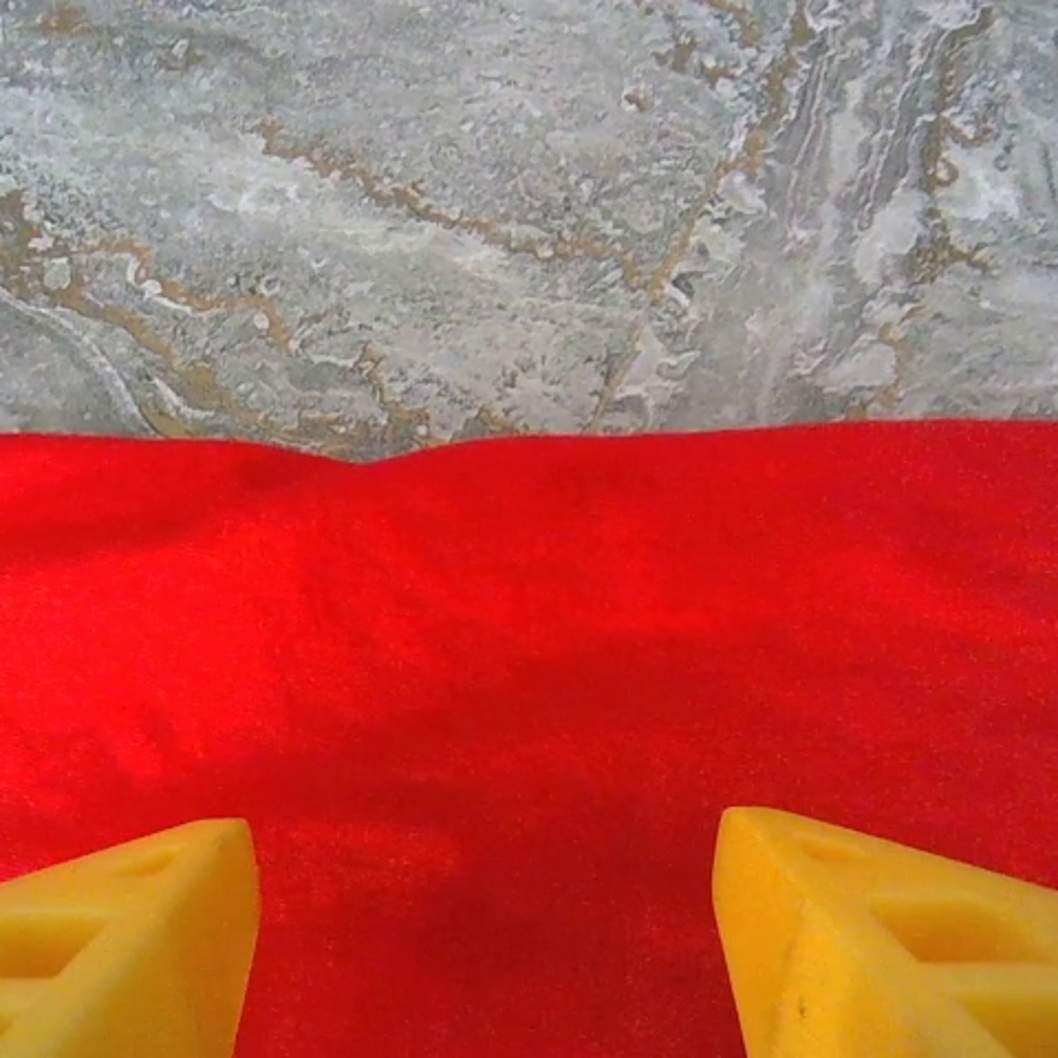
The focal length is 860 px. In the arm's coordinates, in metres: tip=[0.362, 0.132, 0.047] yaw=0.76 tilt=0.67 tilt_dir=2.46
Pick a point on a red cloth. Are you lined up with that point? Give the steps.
Red cloth: at (481, 677)
Spot straight below the gripper: (504, 828)
Offset right in the picture: about -0.003 m
Offset up in the picture: about 0.020 m
Picture right, in the arm's axes = (cos(yaw), sin(yaw)) = (cos(0.76), sin(0.76)) = (0.725, 0.689)
Picture up, in the arm's axes = (-sin(yaw), cos(yaw)) = (-0.689, 0.725)
Move = offset right * picture right + offset up * picture up = -0.003 * (0.725, 0.689) + 0.020 * (-0.689, 0.725) = (-0.016, 0.012) m
Goal = tip + move = (0.362, 0.132) + (-0.016, 0.012) = (0.346, 0.144) m
Distance to move = sqrt((-0.016)^2 + 0.012^2) = 0.02000 m
Lined up (within 0.02 m)? 0.02000 >= 0.02, so no
